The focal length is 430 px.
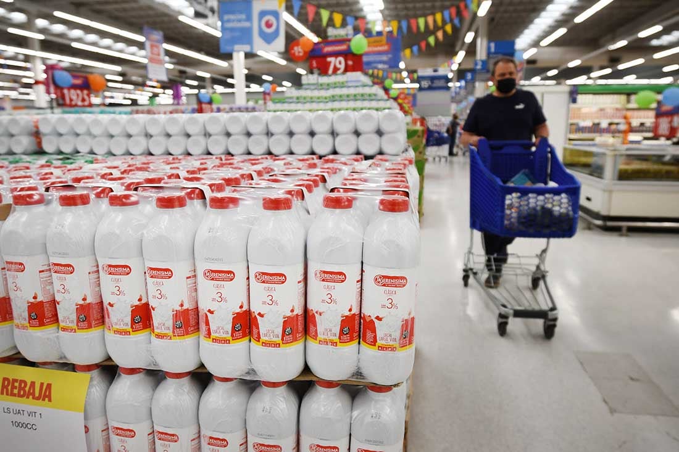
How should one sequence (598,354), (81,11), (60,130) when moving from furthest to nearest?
(81,11)
(60,130)
(598,354)

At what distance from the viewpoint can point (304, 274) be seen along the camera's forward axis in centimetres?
132

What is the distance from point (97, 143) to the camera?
15.7 feet

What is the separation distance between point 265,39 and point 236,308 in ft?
25.1

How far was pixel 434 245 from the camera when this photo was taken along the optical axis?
5.25 meters

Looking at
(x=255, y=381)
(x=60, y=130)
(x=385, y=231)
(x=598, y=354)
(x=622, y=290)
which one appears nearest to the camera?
(x=385, y=231)

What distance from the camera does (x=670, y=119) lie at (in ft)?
34.5

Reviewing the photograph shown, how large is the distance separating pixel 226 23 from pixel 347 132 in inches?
201

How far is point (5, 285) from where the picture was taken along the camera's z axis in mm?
1488

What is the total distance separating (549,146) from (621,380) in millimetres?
1655

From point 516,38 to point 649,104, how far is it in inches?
384

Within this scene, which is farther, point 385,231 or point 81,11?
point 81,11

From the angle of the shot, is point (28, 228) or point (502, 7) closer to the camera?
point (28, 228)

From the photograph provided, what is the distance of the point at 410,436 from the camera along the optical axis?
2.04 meters

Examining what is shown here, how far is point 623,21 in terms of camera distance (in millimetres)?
17703

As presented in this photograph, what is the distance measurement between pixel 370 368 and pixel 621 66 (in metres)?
27.0

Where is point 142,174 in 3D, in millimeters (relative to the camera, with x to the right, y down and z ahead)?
(-1028, -271, 2256)

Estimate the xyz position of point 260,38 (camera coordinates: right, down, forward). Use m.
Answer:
(-1.46, -3.45, 7.93)

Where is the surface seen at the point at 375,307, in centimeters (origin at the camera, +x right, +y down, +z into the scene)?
(10, 24, 125)

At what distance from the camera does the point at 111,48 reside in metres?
19.3

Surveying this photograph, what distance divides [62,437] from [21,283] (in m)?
0.53

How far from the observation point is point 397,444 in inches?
54.9

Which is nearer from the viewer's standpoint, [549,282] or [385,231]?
[385,231]
